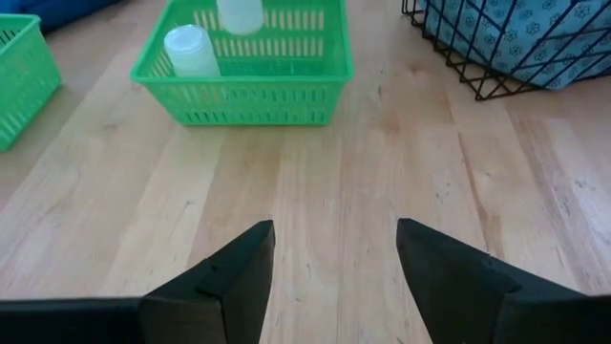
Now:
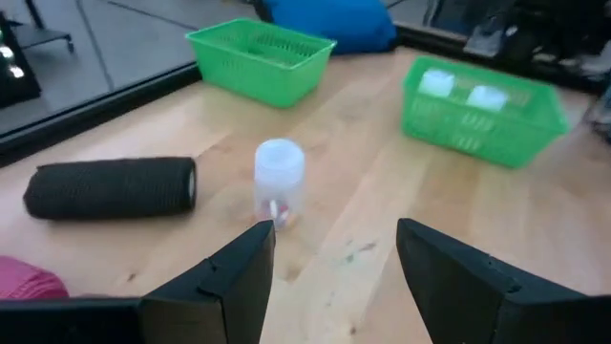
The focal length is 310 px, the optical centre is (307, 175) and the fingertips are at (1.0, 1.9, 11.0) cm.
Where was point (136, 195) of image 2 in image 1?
out of view
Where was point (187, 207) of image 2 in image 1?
out of view
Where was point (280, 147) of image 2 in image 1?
out of view
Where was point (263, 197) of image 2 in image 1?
out of view
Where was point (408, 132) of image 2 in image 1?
[188, 122]
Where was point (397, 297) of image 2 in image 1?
out of view
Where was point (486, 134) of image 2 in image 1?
[277, 103]
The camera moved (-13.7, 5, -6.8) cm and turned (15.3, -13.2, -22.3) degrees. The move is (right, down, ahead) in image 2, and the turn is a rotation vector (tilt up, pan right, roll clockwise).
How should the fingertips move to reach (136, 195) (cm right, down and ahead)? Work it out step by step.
Match in image 1: out of view, so can't triangulate
Estimated depth ≈ 21.0 cm
Right of the camera = (x - centre x) × depth / focal length = (136 - 307) × 21.0 / 310 = -11.6 cm
Down from the camera = (y - centre y) × depth / focal length = (195 - 175) × 21.0 / 310 = 1.4 cm
From the fingertips = (right, down, depth) - fingertips = (-11.6, 1.4, 21.0) - (1.0, 1.9, 11.0) = (-12.6, -0.5, 10.0) cm
Would the fingertips close on that exact spot? no
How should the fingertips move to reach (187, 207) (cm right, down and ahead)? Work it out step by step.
Match in image 1: out of view, so can't triangulate
Estimated depth ≈ 22.2 cm
Right of the camera = (x - centre x) × depth / focal length = (187 - 307) × 22.2 / 310 = -8.6 cm
Down from the camera = (y - centre y) × depth / focal length = (207 - 175) × 22.2 / 310 = 2.3 cm
From the fingertips = (right, down, depth) - fingertips = (-8.6, 2.3, 22.2) - (1.0, 1.9, 11.0) = (-9.6, 0.4, 11.2) cm
Would the fingertips close on that exact spot? no
